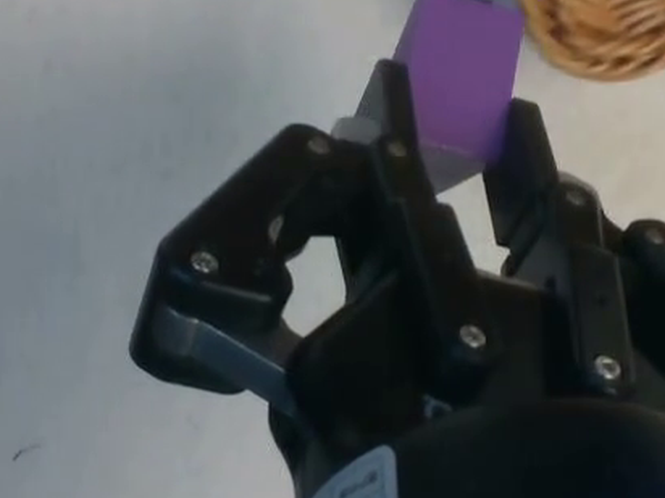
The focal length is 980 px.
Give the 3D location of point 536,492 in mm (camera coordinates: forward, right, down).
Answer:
(110, 23, 27)

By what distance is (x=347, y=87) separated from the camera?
37.6cm

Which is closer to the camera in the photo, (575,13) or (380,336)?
(380,336)

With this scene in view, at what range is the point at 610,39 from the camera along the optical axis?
1.079 feet

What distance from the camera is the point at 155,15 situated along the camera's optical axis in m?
0.35

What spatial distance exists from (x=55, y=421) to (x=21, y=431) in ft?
0.05

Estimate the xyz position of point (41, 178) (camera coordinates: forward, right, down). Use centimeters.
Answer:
(38.1, -11.3, -2.8)

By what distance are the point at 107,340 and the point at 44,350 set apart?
27 millimetres

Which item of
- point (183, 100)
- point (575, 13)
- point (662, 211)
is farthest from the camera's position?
point (662, 211)

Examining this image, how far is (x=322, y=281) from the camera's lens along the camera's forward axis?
41.8 centimetres

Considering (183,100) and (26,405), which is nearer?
(183,100)

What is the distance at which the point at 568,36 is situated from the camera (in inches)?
12.92

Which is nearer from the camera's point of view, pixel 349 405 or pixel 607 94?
pixel 349 405

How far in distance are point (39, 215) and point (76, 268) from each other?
2.8 centimetres

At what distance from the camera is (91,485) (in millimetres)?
460

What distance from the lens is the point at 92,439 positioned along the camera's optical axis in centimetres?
44.6

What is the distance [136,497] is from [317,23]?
244 mm

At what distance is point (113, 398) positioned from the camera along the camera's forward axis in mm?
437

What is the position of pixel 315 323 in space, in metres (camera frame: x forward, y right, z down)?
(0.428, -0.007, 0.033)

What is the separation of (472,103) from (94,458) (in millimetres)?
297

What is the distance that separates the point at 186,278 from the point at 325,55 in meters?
0.23

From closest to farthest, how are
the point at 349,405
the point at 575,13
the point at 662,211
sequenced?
the point at 349,405, the point at 575,13, the point at 662,211

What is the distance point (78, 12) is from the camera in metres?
0.35
